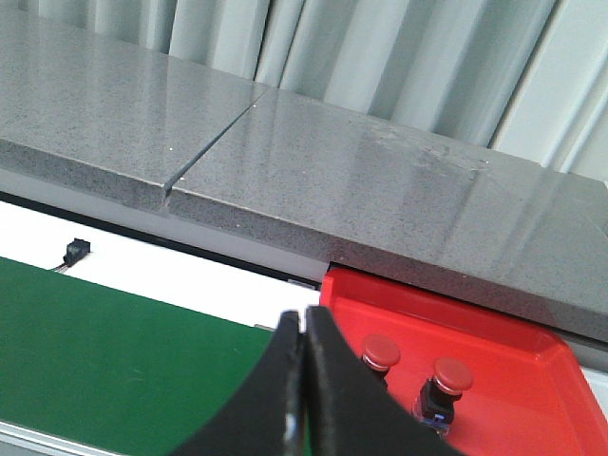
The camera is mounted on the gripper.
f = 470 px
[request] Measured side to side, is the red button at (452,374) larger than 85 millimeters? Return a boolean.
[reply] False
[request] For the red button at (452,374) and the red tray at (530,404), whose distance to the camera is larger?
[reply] The red tray is the more distant one.
